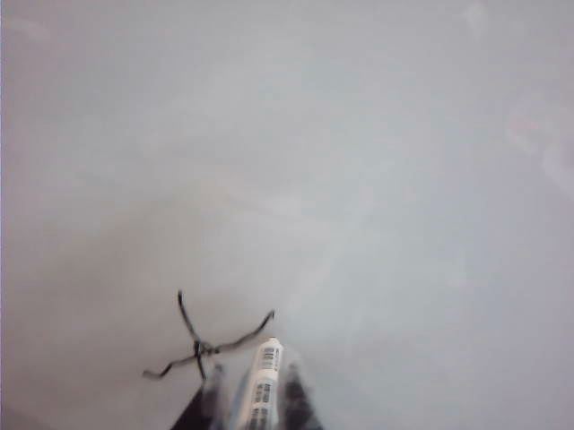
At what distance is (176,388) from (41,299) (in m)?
0.10

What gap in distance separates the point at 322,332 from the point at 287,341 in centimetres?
2.0

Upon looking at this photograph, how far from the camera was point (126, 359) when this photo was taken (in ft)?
0.82

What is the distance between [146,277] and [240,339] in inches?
2.41

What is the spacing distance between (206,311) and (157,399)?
83 mm

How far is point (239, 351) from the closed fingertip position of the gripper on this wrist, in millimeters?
132

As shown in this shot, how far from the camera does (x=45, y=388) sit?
10.98 inches

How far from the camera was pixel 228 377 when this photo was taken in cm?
23.0

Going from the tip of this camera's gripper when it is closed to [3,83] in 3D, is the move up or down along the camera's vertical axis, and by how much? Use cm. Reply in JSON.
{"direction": "up", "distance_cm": 10.8}

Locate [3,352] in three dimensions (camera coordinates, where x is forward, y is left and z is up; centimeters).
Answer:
(27.4, 19.4, -9.3)

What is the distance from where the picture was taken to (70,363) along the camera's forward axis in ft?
0.87

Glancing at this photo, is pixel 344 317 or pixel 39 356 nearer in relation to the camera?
pixel 344 317

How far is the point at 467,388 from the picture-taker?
18.4cm

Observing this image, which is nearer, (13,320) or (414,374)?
(414,374)

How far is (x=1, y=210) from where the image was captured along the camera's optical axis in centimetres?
23.8

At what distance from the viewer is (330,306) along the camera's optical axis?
0.635 ft

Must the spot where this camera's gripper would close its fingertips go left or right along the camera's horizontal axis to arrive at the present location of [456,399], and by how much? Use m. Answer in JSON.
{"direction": "right", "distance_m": 0.084}

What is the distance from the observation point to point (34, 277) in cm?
24.8

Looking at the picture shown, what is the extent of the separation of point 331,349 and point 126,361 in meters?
0.13

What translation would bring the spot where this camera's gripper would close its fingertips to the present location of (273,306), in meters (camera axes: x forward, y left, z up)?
(0.107, 0.001, -0.009)

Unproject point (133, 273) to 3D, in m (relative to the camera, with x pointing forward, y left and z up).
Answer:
(0.224, 0.087, -0.033)

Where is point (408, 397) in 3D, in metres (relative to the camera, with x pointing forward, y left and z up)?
(0.195, -0.055, -0.088)

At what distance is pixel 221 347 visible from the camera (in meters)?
0.22
